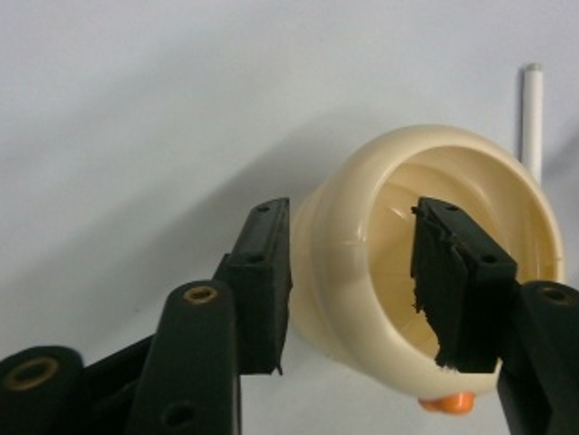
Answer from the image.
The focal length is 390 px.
### Is it pixel (64, 318) or pixel (339, 66) that's farther from the camera?
pixel (339, 66)

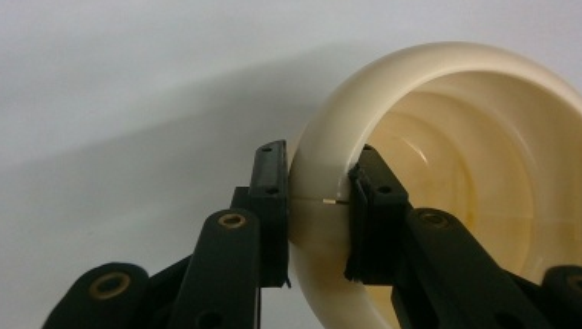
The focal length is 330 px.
### Is it pixel (137, 231) or pixel (423, 308) that's farther from the camera?
pixel (137, 231)

